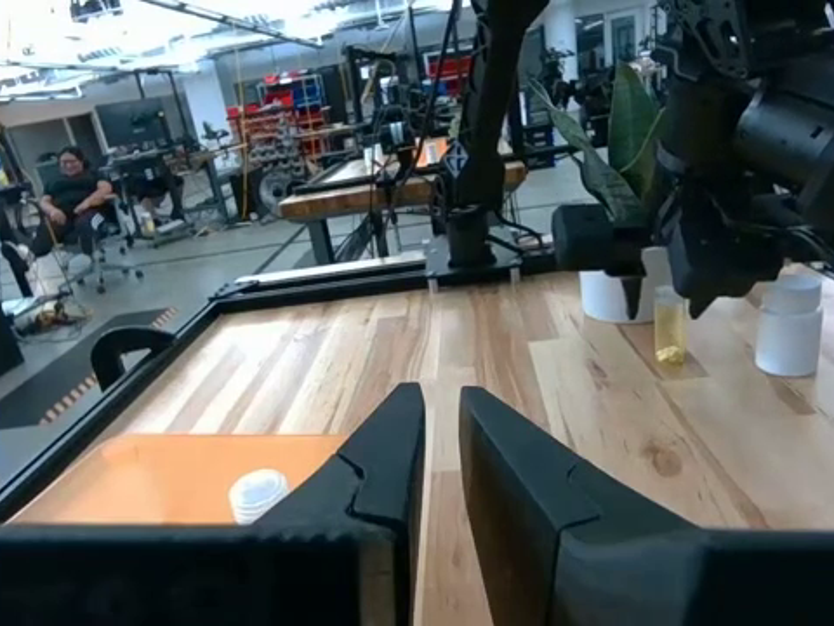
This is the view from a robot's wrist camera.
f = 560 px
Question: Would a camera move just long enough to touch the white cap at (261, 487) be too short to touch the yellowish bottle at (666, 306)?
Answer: yes

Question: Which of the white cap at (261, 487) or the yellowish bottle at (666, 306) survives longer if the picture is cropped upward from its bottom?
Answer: the yellowish bottle

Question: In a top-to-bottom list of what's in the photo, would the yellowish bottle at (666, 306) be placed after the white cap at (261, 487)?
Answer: no

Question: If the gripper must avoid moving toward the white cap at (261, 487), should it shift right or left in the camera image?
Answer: right

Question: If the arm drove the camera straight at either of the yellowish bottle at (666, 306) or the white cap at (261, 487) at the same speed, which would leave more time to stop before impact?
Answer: the yellowish bottle

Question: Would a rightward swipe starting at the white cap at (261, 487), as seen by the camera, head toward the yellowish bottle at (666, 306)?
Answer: yes

